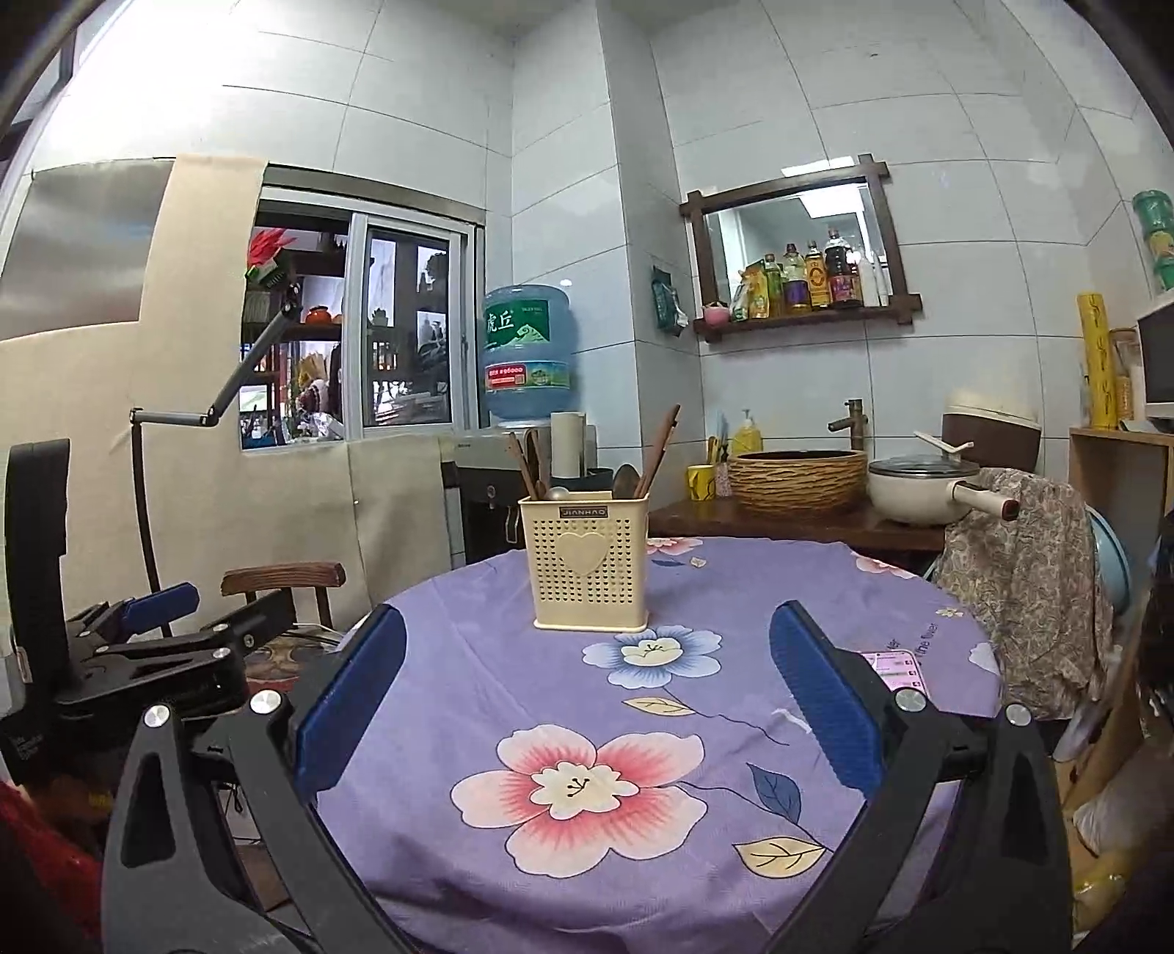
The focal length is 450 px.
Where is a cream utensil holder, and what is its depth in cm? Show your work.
Location: (585, 541)
Edges: (527, 562), (646, 562)
Size in pixels = 646 - 527 = 119 px
Real size ≈ 13.3 cm
Distance = focal length * real size / size in pixels = 450 * 13.3 / 119 = 50.3 cm
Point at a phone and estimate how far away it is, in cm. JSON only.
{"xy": [899, 667], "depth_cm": 30.1}
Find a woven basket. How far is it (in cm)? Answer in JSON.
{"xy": [776, 481], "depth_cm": 97.1}
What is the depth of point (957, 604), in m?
0.405
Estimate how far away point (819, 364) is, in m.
1.246
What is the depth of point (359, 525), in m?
1.109
